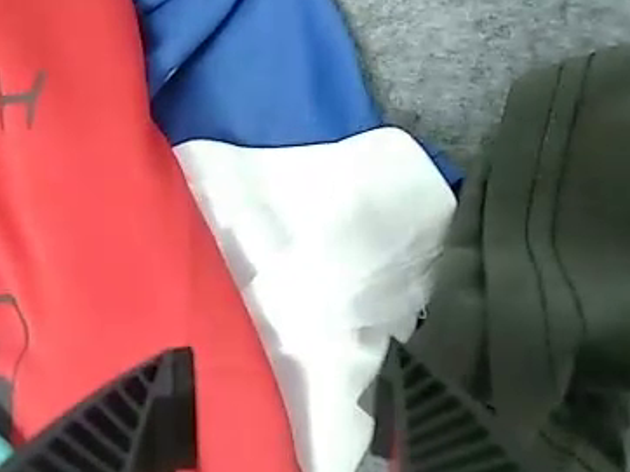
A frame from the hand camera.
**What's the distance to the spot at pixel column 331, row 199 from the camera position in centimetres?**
21.4 centimetres.

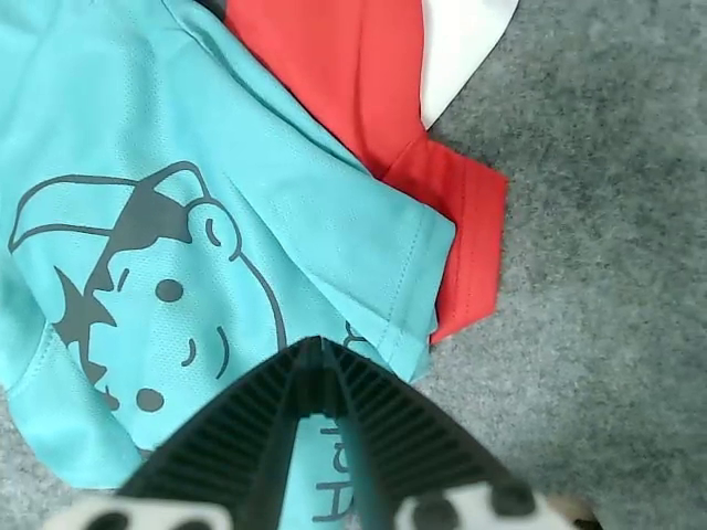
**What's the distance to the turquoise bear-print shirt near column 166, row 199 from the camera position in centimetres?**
19.2 centimetres.

